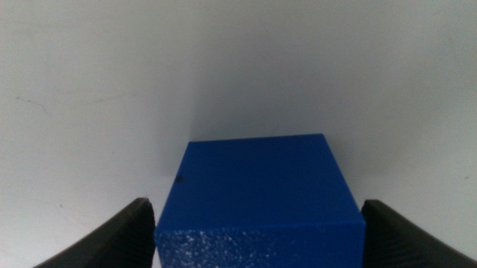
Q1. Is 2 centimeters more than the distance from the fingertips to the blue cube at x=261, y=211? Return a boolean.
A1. false

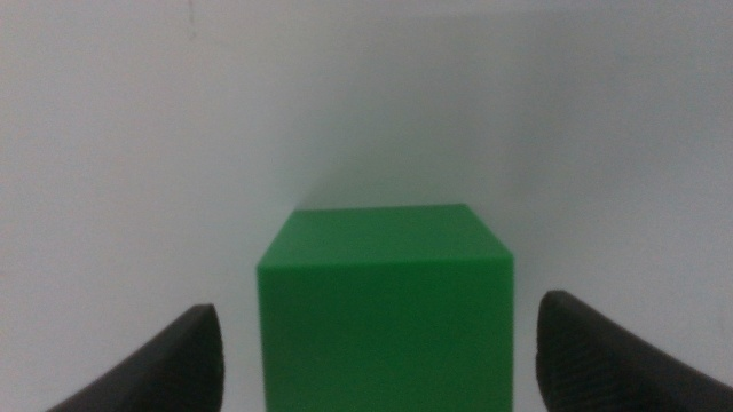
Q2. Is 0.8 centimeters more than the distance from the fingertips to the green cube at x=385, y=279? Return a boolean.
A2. false

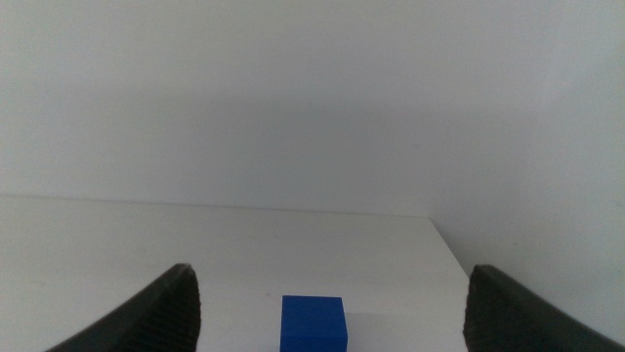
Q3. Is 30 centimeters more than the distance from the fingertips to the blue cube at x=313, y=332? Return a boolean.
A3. true

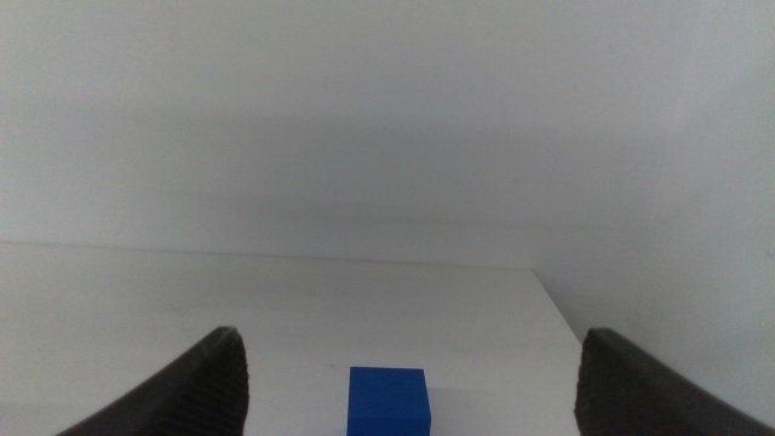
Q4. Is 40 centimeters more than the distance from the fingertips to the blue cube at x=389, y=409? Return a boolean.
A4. true

